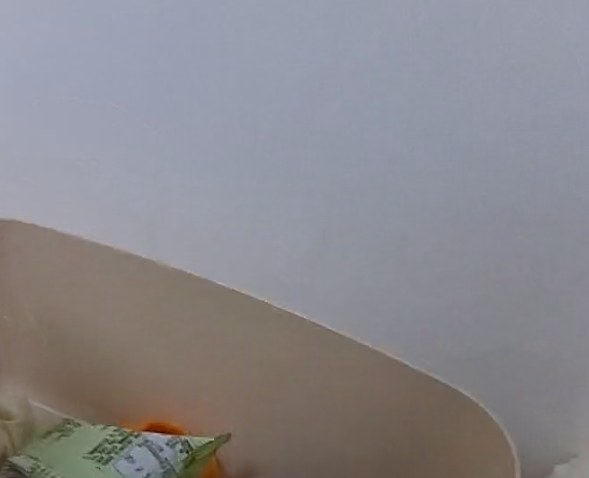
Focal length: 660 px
Where along the depth axis is the spot at pixel (x=313, y=440), counting from the camera in centimeters?

31.7 centimeters.

how far apart the spot at pixel (x=320, y=137) and the spot at pixel (x=317, y=214)
I need it in centimeters.

4.7 centimeters.

please estimate depth for the spot at pixel (x=319, y=462)
I need it in centimeters.

31.8 centimeters.

